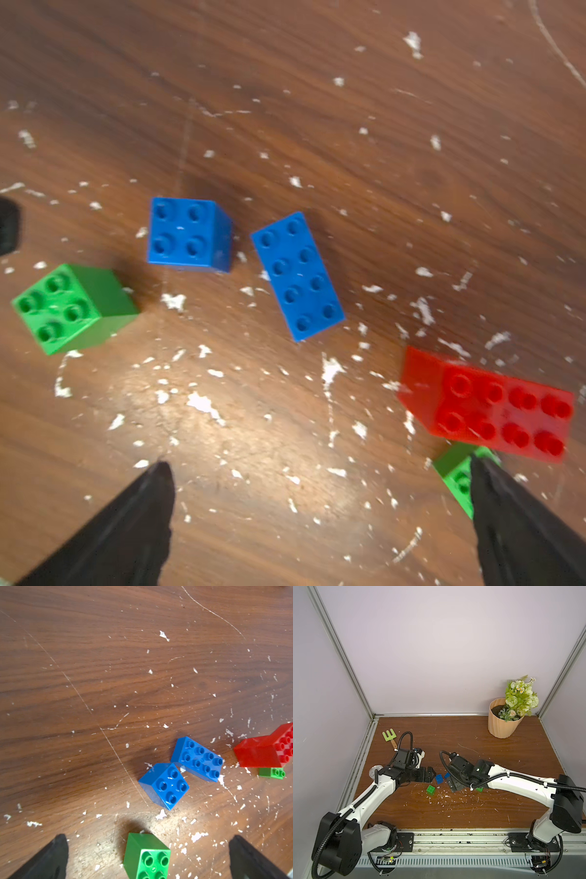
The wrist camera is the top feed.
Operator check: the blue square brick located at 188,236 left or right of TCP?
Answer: left
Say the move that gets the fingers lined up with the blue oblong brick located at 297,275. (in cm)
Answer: left: 0.9; up: 1.3
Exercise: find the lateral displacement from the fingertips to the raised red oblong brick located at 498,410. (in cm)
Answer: right: 8.3
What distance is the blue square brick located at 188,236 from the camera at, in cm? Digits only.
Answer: 16.8
